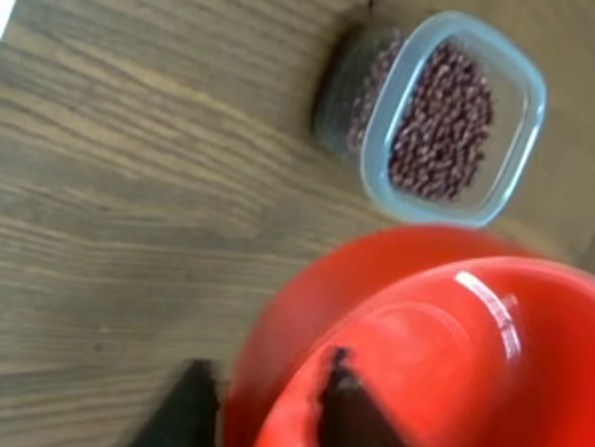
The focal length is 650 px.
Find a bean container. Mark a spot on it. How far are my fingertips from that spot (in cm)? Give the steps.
Where the fingertips would meet: at (272, 394), depth ≈ 9.5 cm
Bean container: at (377, 83), depth ≈ 36.2 cm
Ahead = object depth − fingertip depth = 36.2 − 9.5 = 26.7 cm
Right of the fingertips ≈ 5.5 cm
Down from the fingertips ≈ -7.8 cm
Distance = √(ahead² + right² + down²) = √(26.7² + 5.5² + (-7.8)²) = 28.4 cm
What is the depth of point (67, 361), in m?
0.350
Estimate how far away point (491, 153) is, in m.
0.457
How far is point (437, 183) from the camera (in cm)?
43.4
